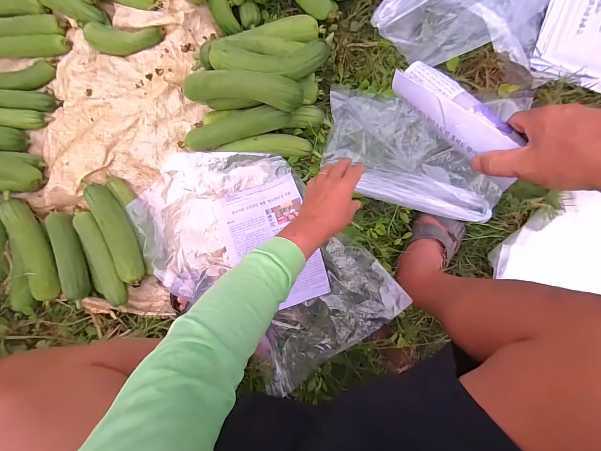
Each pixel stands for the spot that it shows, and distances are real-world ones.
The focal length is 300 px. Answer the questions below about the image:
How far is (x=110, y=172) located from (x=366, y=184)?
1.990 feet

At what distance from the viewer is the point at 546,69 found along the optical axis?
0.645 m

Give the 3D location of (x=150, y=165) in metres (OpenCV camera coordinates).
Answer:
(-0.349, -0.138, 0.698)

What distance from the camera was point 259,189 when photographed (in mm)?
677

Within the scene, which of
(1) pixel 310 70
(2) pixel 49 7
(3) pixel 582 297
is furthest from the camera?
(2) pixel 49 7

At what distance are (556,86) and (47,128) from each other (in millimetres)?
1185

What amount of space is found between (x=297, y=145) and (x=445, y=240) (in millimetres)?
378

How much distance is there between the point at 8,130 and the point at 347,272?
89.4cm

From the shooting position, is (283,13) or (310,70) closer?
(310,70)

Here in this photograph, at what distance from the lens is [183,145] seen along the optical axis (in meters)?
0.674

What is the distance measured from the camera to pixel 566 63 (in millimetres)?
636

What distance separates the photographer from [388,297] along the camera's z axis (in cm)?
54.6

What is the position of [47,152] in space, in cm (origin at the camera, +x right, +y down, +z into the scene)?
(-63.3, -18.2, 75.0)

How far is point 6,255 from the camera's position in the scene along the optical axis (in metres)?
0.715

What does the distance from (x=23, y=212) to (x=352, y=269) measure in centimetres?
77.2

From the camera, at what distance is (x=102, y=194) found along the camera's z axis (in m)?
0.681

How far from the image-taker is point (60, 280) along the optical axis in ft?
2.146

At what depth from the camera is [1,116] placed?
2.433 feet

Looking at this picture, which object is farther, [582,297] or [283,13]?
[283,13]

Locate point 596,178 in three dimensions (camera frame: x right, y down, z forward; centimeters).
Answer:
(25.7, -4.1, 26.0)

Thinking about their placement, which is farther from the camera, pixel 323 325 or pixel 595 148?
pixel 323 325

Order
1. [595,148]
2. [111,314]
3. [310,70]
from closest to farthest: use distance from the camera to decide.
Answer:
[595,148]
[310,70]
[111,314]

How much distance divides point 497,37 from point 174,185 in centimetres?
76.8
